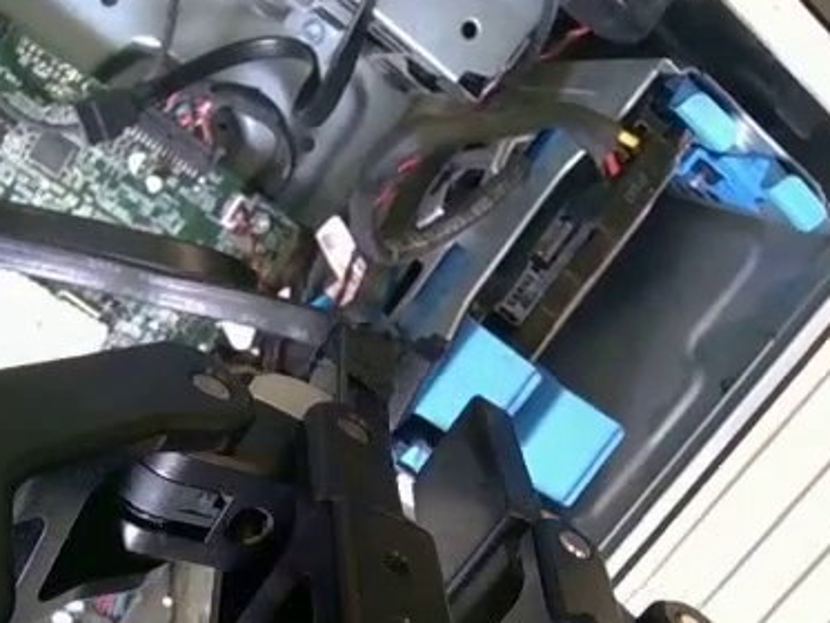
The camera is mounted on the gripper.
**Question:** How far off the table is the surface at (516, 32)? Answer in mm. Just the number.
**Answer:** 91

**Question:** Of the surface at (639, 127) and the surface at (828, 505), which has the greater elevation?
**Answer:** surface at (639, 127)

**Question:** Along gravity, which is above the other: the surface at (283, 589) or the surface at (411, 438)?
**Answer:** surface at (283, 589)

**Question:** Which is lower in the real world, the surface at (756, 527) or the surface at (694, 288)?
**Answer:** surface at (756, 527)

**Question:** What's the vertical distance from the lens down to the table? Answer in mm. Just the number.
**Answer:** 346

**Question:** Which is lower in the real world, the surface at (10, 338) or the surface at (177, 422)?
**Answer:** surface at (10, 338)

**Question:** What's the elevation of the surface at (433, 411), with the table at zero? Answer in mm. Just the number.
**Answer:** 150

